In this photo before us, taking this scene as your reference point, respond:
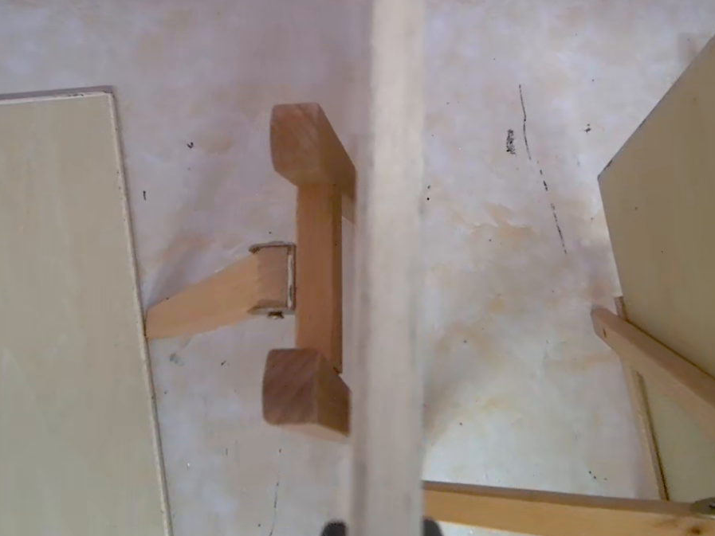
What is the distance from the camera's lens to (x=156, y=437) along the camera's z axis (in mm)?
365

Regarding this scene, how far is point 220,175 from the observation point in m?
0.40

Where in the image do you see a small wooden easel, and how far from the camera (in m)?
[313, 264], 0.179 m

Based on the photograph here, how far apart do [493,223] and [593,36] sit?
0.683 feet

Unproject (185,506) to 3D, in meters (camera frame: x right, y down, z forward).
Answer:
(-0.113, 0.148, 0.366)

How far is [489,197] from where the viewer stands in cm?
44.6

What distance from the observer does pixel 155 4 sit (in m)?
0.41

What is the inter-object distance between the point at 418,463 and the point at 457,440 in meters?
0.36

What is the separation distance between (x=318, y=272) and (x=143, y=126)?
0.28m

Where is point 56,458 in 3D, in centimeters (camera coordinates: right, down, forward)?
(-19.1, 11.3, 35.2)

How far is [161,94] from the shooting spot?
0.40 metres

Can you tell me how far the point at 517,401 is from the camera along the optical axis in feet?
1.40

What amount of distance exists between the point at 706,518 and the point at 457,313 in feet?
0.73

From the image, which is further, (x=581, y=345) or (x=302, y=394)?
(x=581, y=345)

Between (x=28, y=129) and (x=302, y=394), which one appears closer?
(x=302, y=394)

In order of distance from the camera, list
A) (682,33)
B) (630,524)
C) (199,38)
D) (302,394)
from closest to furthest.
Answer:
(302,394)
(630,524)
(199,38)
(682,33)

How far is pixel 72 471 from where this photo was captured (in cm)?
35.3

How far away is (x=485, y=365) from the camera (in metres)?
0.43
